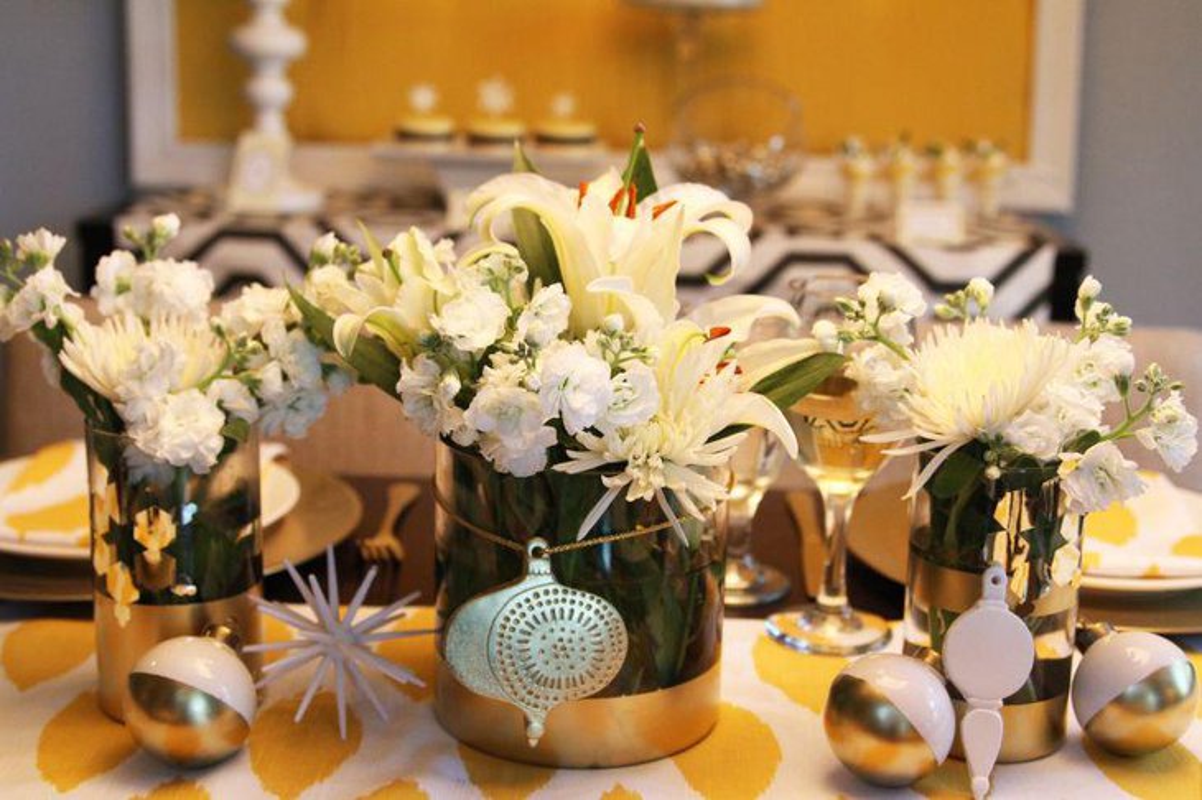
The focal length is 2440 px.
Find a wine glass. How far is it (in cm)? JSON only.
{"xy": [837, 488], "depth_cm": 140.4}
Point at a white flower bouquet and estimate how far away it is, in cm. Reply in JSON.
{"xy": [577, 397], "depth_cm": 111.6}
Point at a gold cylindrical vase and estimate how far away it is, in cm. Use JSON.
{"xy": [606, 570], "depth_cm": 120.0}
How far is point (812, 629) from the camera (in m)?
1.411
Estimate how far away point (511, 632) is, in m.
1.194
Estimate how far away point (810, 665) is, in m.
1.368
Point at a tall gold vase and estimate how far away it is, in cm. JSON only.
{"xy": [1033, 588], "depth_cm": 121.1}
